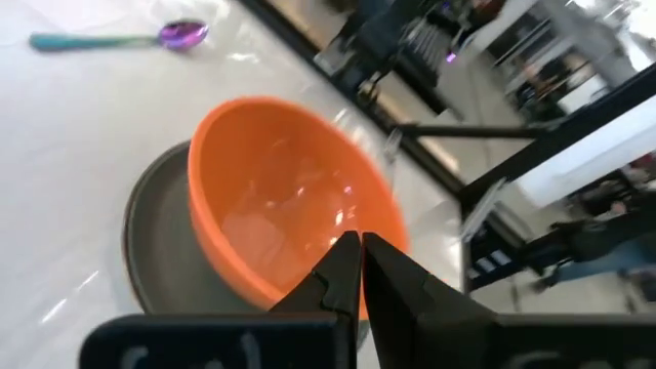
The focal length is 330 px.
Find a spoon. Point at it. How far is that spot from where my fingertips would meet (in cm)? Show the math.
Where the fingertips would meet: pixel (361, 246), depth ≈ 11.0 cm
Spoon: pixel (182, 34), depth ≈ 43.1 cm
Forward = object depth - fingertip depth = 43.1 - 11.0 = 32.1 cm
Right of the fingertips ≈ -20.4 cm
Down from the fingertips ≈ -22.1 cm
Straight-line distance = sqrt(forward^2 + right^2 + down^2) = sqrt(32.1^2 + (-20.4)^2 + (-22.1)^2) = 44.0 cm
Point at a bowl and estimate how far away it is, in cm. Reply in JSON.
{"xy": [288, 186], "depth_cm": 36.0}
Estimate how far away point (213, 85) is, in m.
0.442
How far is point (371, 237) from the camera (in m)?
0.100
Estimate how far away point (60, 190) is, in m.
0.260
